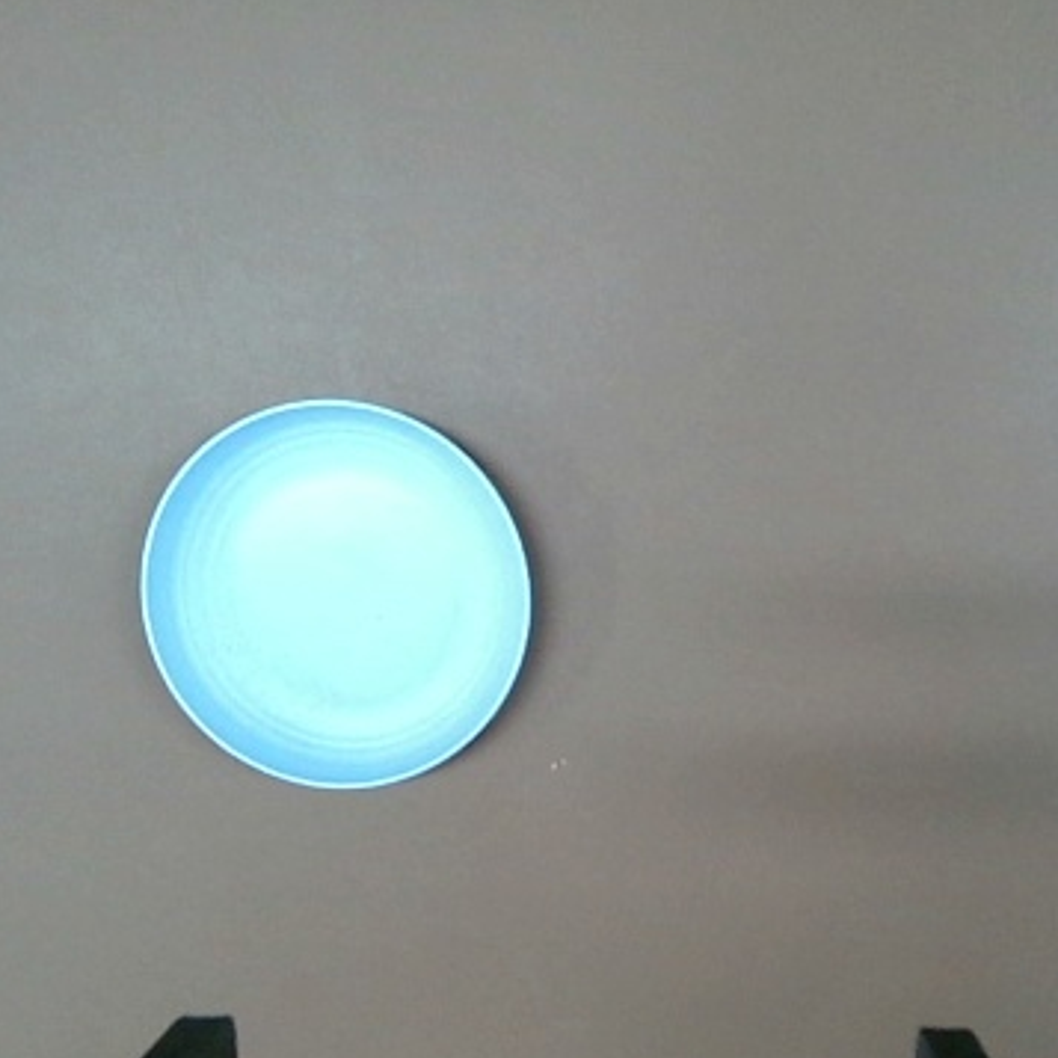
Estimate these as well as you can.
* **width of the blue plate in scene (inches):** 7.8
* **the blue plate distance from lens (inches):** 23.6
